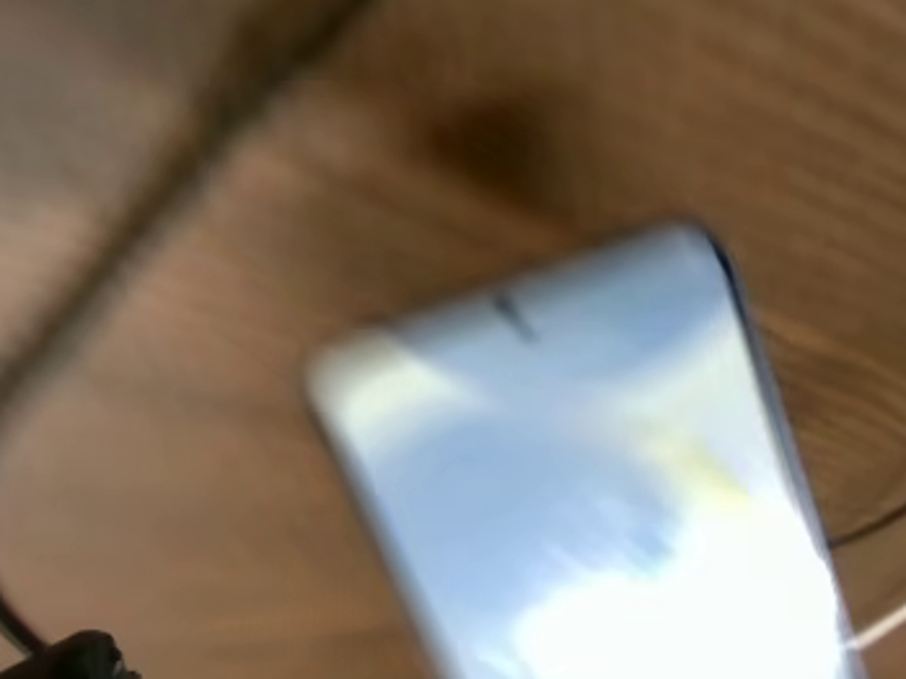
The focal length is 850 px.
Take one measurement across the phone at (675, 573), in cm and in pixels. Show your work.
Physical size ~ 7.7 cm
Edge pixels: (437, 658), (820, 522)
Size in pixels = sqrt((820 - 437)**2 + (658 - 522)**2) = 406 px
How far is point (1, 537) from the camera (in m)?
0.21
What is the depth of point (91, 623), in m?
0.25
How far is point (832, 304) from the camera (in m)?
0.27
